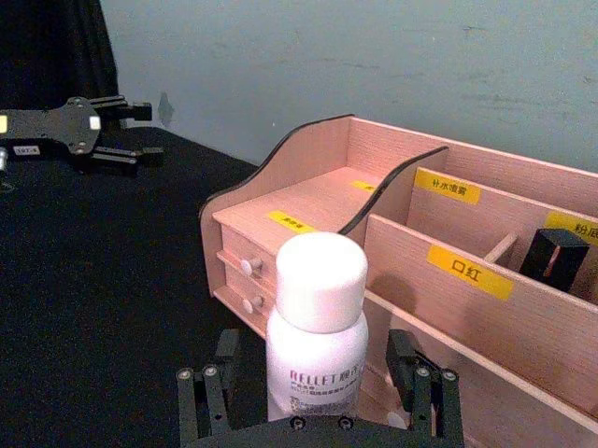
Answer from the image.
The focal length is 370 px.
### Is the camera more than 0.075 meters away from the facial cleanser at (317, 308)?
Yes.

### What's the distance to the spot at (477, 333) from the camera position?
0.225 meters.

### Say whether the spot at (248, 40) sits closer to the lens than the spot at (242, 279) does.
No.

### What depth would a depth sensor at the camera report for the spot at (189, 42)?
0.658 meters.

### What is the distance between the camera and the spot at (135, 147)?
0.709 meters.

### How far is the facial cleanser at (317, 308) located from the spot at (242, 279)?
0.190 meters.

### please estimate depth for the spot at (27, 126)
0.317 meters.

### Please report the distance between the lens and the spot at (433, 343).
0.179 meters.

